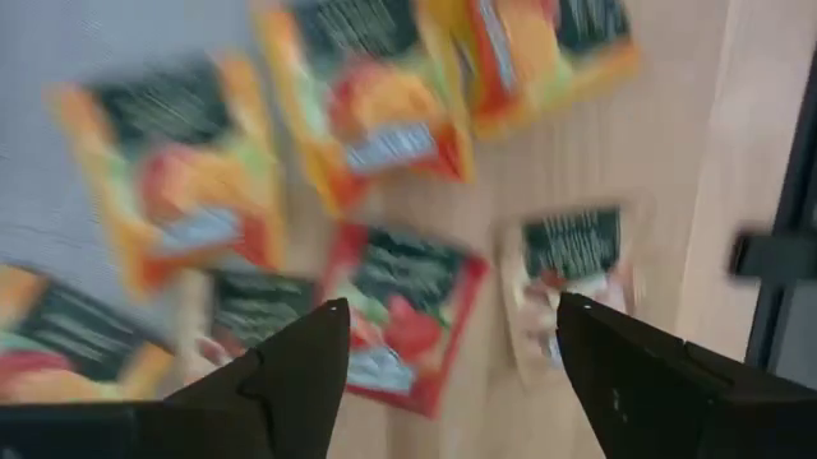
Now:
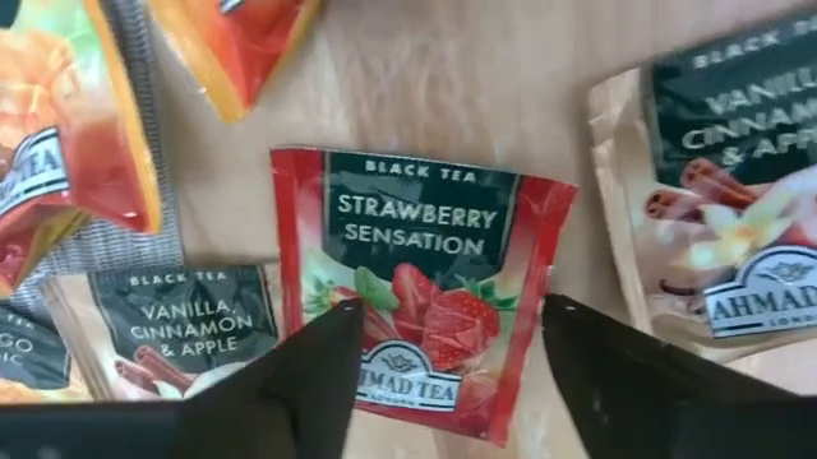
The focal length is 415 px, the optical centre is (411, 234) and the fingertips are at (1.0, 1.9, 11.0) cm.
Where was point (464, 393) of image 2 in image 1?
[415, 380]
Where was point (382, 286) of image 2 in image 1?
[381, 308]
